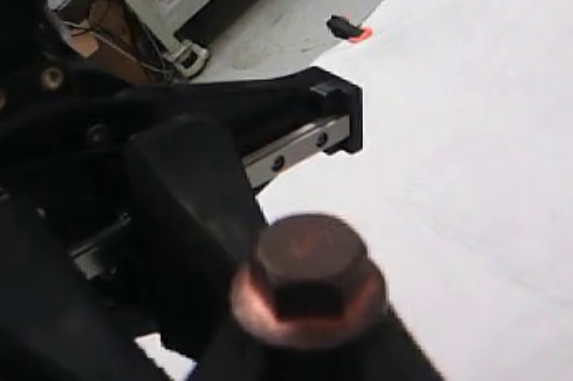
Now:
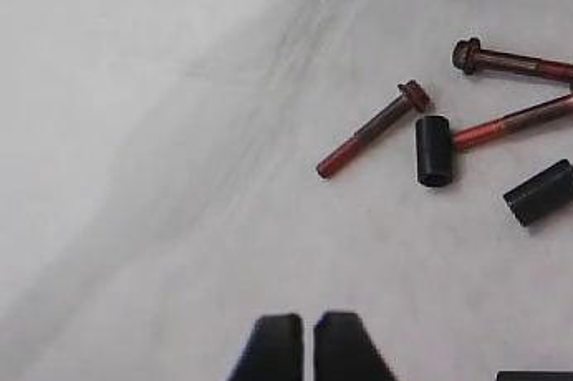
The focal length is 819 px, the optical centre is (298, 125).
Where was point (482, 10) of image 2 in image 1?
out of view
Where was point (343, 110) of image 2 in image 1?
out of view
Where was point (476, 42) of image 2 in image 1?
out of view
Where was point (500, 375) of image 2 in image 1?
out of view
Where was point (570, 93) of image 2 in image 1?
out of view
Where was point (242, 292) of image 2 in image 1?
out of view
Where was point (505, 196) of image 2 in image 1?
out of view
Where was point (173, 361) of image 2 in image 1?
out of view
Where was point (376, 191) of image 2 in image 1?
out of view
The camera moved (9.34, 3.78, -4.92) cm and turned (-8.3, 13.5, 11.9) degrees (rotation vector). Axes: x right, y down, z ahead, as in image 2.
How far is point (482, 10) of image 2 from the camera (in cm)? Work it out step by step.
In image 1: out of view, so can't triangulate
Depth by eye ≈ 44.2 cm
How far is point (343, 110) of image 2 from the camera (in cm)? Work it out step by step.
In image 1: out of view, so can't triangulate
Depth by eye ≈ 46.1 cm
